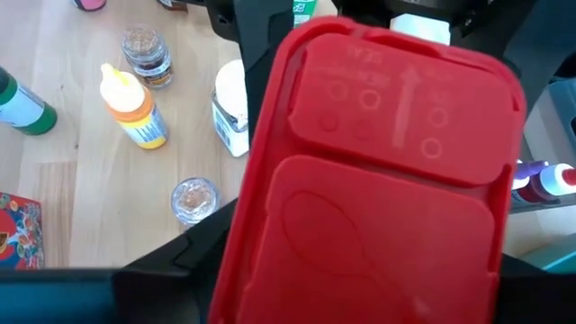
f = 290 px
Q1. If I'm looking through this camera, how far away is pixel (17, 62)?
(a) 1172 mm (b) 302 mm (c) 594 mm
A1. b

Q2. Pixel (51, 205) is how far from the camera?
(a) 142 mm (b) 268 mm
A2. b

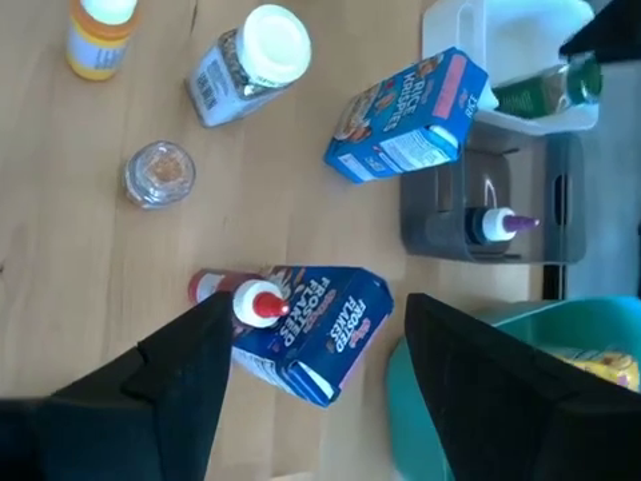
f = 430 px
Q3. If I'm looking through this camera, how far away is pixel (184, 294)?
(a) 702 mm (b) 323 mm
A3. b

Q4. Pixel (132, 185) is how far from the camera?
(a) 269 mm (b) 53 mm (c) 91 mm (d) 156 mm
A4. a

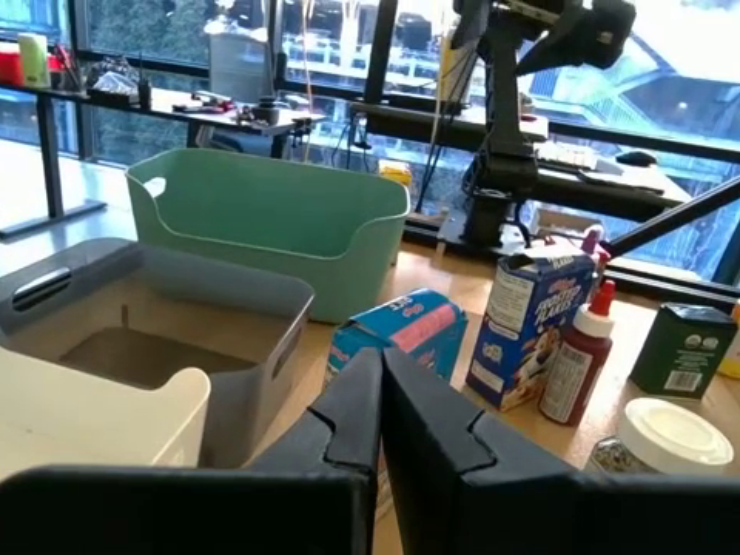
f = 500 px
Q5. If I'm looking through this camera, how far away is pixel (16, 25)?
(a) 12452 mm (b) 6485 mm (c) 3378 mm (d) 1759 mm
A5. c

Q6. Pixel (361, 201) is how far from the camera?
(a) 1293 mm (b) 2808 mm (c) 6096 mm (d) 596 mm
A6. d

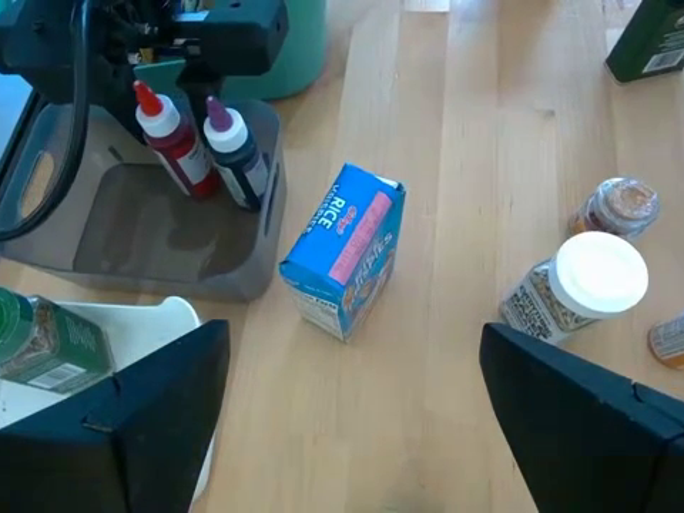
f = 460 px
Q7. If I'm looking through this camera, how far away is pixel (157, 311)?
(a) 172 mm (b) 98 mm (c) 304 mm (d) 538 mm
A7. c

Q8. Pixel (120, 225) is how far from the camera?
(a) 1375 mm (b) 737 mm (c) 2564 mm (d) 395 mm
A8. d

